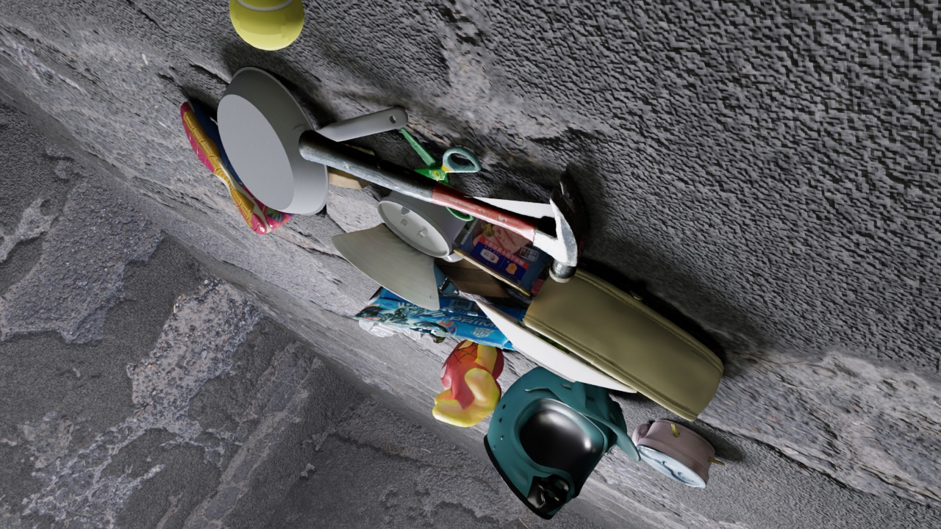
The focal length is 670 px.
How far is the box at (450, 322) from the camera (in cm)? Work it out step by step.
Opposite edges: (354, 317), (510, 343)
True size across the line of sight ≈ 24.0 cm
Size in pixels = √((510 − 354)² + (343 − 317)²) = 158 px
Depth = focal length × true size ÷ size in pixels = 670 × 24.0 ÷ 158 = 101.8 cm
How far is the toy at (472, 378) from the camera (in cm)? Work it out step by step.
Opposite edges: (481, 344), (461, 427)
True size across the line of sight ≈ 15.2 cm
Size in pixels = √((481 − 461)² + (427 − 344)²) = 85 px
Depth = focal length × true size ÷ size in pixels = 670 × 15.2 ÷ 85 = 119.8 cm
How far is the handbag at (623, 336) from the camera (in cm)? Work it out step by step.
Opposite edges: (541, 286), (716, 391)
True size across the line of sight ≈ 23.8 cm
Size in pixels = √((716 − 541)² + (391 − 286)²) = 204 px
Depth = focal length × true size ÷ size in pixels = 670 × 23.8 ÷ 204 = 78.2 cm
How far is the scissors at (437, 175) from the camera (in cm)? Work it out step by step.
Opposite edges: (401, 133), (472, 217)
True size across the line of sight ≈ 11.9 cm
Size in pixels = √((472 − 401)² + (217 − 133)²) = 110 px
Depth = focal length × true size ÷ size in pixels = 670 × 11.9 ÷ 110 = 72.5 cm
